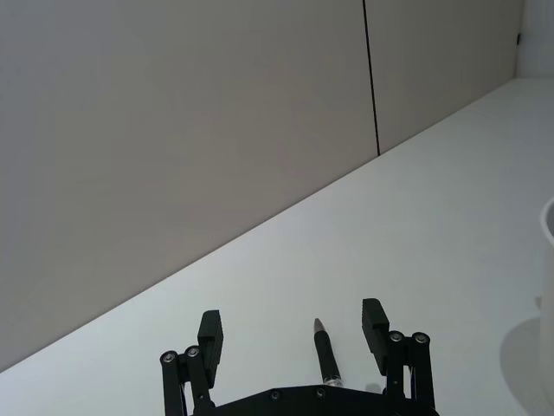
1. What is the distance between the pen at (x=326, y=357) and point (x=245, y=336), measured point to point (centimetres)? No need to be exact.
7
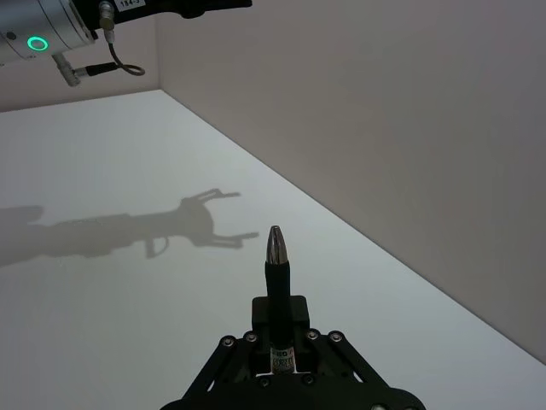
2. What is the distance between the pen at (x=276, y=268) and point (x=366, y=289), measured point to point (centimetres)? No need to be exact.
34
